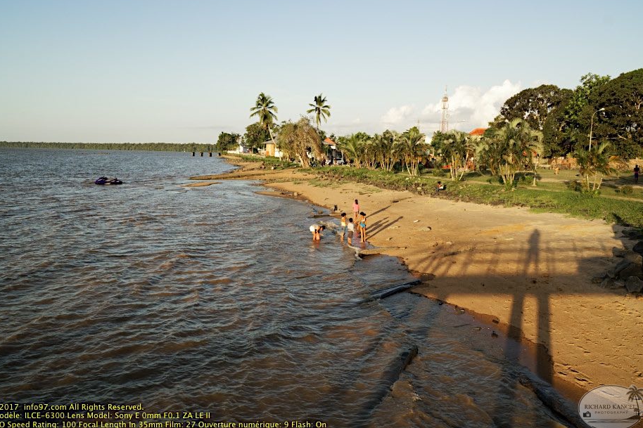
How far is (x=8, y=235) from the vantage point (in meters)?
21.1

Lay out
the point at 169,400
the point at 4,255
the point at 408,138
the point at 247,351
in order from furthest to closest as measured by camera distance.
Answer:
the point at 408,138
the point at 4,255
the point at 247,351
the point at 169,400

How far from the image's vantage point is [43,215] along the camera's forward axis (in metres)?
27.6

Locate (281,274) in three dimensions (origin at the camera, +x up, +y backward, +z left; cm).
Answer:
(-249, -1519, 167)

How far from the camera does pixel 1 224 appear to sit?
2399 cm

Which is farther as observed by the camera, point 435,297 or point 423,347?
point 435,297

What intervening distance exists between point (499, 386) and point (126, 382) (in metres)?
8.00

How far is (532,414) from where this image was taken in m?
6.95

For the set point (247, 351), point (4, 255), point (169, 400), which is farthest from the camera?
point (4, 255)

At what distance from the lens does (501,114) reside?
241 ft

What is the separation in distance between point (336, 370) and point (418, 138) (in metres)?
36.9

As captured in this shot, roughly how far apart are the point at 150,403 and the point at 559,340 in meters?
9.40

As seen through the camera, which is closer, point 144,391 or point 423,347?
point 144,391

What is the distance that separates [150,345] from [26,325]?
4051 millimetres

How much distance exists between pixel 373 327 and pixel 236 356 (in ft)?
12.7

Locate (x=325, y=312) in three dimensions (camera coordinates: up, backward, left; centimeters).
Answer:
(-309, -1158, -12)

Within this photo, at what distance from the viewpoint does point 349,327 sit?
1062 cm

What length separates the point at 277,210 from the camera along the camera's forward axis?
31.6 meters

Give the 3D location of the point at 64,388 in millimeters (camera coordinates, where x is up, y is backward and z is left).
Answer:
(-3741, -7888, 5514)

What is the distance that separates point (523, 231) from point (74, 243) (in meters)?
23.0

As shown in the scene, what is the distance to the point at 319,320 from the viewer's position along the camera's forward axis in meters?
11.0

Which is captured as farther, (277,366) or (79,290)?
(79,290)

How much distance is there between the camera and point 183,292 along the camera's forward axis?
13199 millimetres
